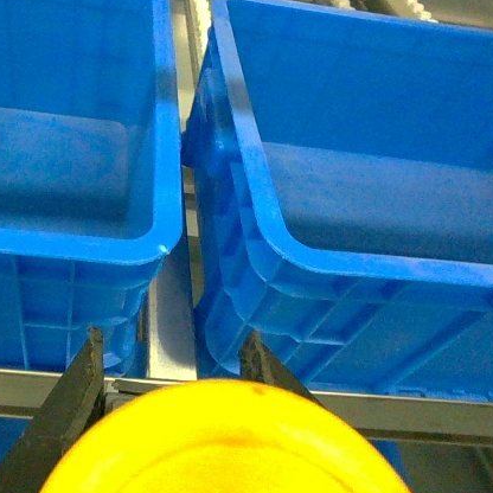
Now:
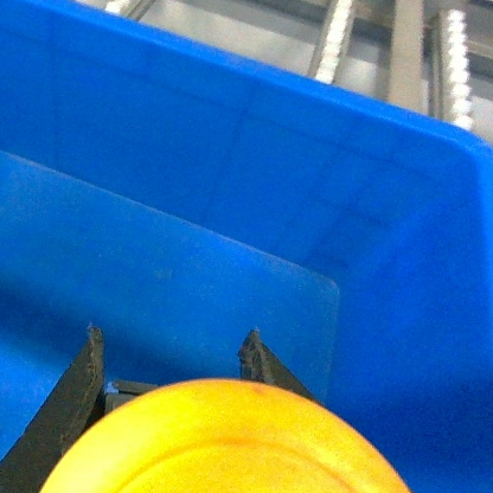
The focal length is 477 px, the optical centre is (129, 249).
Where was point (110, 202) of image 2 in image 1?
out of view
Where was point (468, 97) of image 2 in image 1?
[208, 11]
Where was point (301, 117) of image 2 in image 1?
out of view
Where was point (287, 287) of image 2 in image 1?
[86, 134]
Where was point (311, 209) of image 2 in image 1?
[79, 65]
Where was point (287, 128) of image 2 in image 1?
[37, 0]
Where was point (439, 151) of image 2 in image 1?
out of view
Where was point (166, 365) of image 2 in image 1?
[6, 197]
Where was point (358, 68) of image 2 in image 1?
hidden
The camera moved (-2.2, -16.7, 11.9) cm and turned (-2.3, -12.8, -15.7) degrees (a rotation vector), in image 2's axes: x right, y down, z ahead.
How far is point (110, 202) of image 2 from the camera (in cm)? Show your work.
In image 1: out of view, so can't triangulate
Depth by eye ~ 41.1 cm
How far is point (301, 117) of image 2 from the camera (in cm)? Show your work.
In image 1: out of view, so can't triangulate
Depth by eye ~ 28.8 cm
